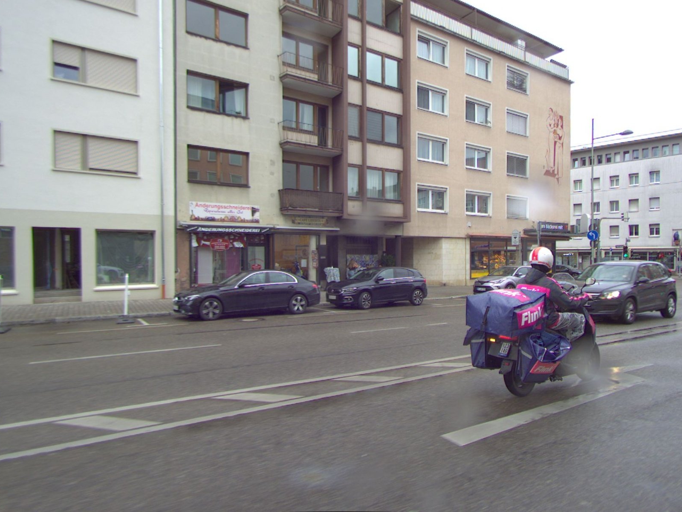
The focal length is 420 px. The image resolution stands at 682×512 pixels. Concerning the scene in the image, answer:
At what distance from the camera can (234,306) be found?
12626mm

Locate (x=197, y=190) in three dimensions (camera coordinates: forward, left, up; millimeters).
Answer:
(17301, 5901, 2604)

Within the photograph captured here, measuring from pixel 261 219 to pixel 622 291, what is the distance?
1374cm

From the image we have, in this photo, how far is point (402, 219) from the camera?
2329 cm

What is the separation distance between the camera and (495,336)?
4294 millimetres

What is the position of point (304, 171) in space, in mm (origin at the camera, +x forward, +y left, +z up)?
(23728, 2059, 4581)

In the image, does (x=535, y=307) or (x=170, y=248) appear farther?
(x=170, y=248)

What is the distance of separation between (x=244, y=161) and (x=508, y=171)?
1829cm

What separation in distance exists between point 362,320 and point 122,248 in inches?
408

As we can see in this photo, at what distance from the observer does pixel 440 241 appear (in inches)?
990

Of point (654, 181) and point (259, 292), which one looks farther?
point (654, 181)

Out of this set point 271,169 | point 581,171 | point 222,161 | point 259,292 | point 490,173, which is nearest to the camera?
point 259,292

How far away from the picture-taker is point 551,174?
31296 mm

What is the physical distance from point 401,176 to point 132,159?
13138mm

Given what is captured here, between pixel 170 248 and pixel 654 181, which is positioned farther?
pixel 654 181

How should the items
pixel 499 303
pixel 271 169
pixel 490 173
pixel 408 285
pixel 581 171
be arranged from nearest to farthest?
pixel 499 303 → pixel 408 285 → pixel 271 169 → pixel 490 173 → pixel 581 171

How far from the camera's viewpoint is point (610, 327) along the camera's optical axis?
9540mm

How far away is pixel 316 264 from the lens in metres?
20.5

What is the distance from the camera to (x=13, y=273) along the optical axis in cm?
1414

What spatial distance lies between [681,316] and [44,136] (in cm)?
2054

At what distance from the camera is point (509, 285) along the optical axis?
4561 millimetres

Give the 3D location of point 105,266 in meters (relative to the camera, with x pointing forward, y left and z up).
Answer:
(15.64, 8.75, -0.38)

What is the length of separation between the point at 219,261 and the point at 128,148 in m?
7.77
